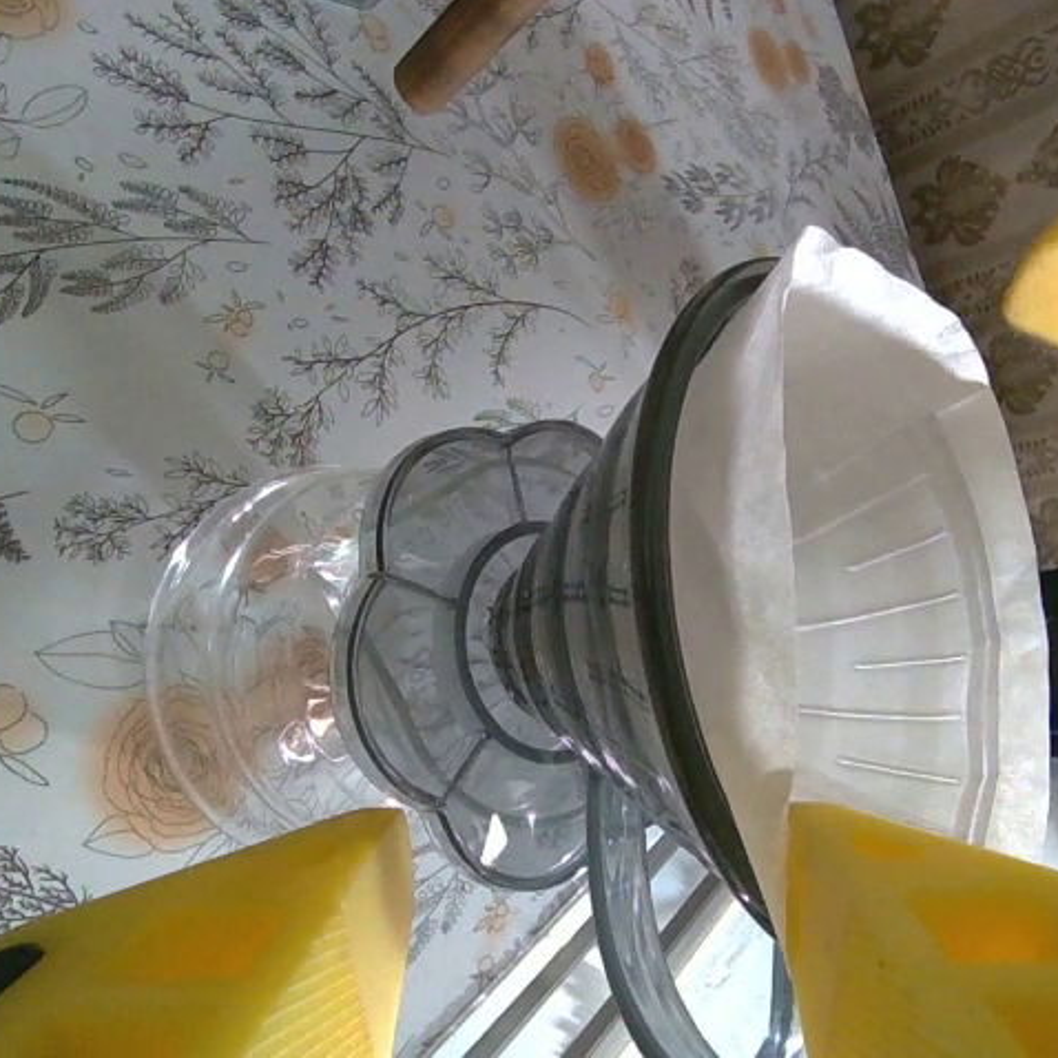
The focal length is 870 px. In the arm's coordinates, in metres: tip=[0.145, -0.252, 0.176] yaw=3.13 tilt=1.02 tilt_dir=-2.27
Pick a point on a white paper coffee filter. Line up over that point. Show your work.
White paper coffee filter: pixel (859, 605)
Where the gripper would land: (103, 805)
Gap right in the picture ≈ 0.084 m
Gap up in the picture ≈ 0.037 m
Picture right, in the arm's axes = (cos(yaw), sin(yaw)) = (cos(3.13), sin(3.13)) = (-1.000, 0.012)
Picture up, in the arm's axes = (-sin(yaw), cos(yaw)) = (-0.012, -1.000)
Move = gap right × picture right + gap up × picture up = 0.084 × (-1.000, 0.012) + 0.037 × (-0.012, -1.000) = (-0.084, -0.036) m
Goal = tip + move = (0.145, -0.252) + (-0.084, -0.036) = (0.061, -0.288) m
Distance to move = √((-0.084)² + (-0.036)²) = 0.091 m
Lined up before moving (within 0.02 m)? 0.091 ≥ 0.02, so no
